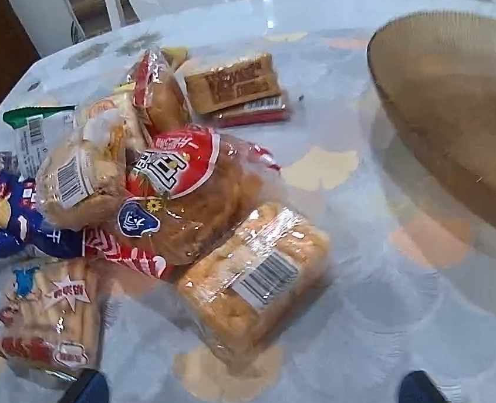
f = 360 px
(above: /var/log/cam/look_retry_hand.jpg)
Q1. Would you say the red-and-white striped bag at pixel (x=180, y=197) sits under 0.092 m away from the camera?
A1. nope

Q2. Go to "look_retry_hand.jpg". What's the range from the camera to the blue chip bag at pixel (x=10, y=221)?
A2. Roughly 0.226 m.

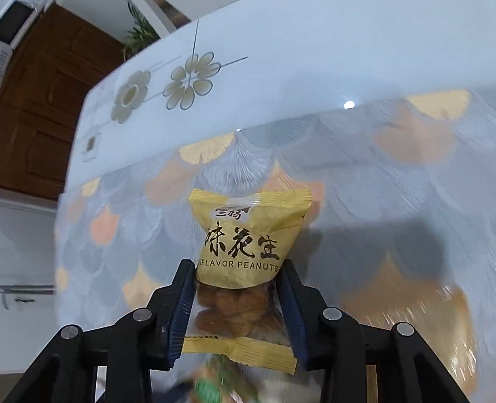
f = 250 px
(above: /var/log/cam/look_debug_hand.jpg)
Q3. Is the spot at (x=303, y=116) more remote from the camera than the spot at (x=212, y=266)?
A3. yep

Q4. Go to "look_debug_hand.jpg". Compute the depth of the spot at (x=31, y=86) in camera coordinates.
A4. 0.751 m.

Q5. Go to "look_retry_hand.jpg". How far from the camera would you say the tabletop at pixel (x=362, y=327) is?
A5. I'd say 0.175 m.

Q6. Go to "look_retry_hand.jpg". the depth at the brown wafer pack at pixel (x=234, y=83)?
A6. Somewhere near 0.287 m.

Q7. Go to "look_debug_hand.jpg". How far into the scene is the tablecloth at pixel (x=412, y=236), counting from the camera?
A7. Maybe 0.114 m.

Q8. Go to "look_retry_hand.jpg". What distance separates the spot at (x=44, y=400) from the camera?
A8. About 0.174 m.

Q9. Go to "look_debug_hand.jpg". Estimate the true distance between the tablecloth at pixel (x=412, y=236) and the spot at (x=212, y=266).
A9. It's about 0.107 m.

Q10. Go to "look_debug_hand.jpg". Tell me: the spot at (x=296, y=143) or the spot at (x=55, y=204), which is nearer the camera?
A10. The spot at (x=296, y=143), I think.

